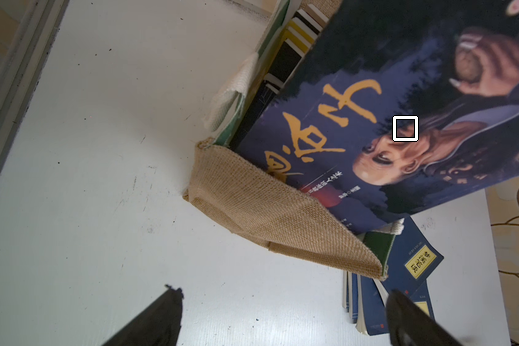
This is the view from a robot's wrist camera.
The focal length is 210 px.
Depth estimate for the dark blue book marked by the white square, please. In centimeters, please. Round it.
13 centimeters
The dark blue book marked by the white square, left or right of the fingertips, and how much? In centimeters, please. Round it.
7 centimeters to the right
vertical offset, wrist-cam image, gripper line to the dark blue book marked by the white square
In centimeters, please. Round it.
6 centimeters up
